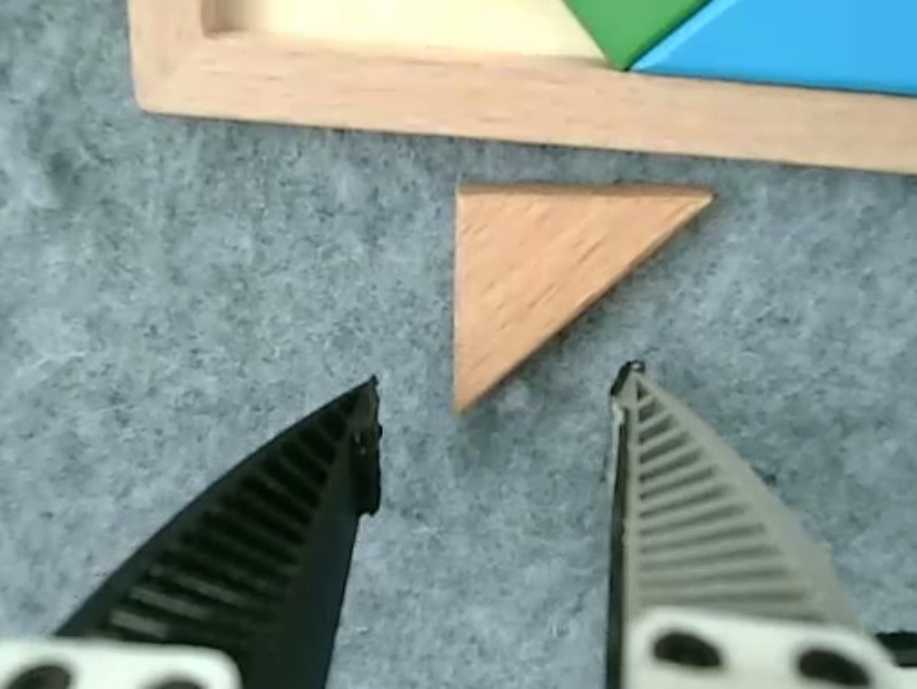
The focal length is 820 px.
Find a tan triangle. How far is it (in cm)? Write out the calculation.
Position in the image: (540, 251)
Endpoints: (487, 187), (586, 305)
Apparent size = √((586 − 487)² + (305 − 187)²) = 154 px
Physical size ≈ 2.2 cm
Depth = focal length × physical size / apparent size = 820 × 2.2 / 154 = 11.7 cm
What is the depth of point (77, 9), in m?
0.111
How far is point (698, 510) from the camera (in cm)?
9.4
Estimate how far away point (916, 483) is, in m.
0.136
